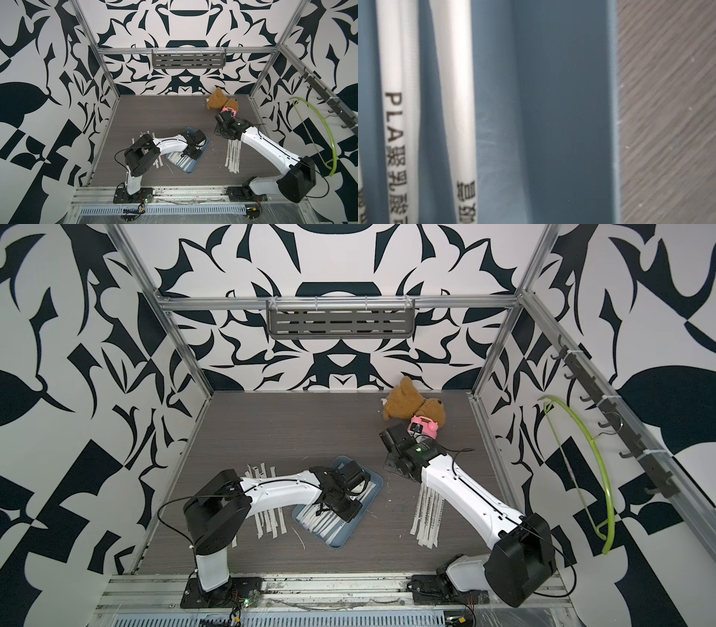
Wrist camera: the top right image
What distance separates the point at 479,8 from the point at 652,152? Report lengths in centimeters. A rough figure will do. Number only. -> 9
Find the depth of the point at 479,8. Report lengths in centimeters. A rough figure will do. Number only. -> 8
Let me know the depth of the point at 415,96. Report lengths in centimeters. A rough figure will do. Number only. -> 8
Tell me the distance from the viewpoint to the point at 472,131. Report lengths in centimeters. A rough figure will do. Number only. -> 8
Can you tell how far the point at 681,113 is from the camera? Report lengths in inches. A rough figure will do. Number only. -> 5
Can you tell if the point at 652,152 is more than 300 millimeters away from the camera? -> No.
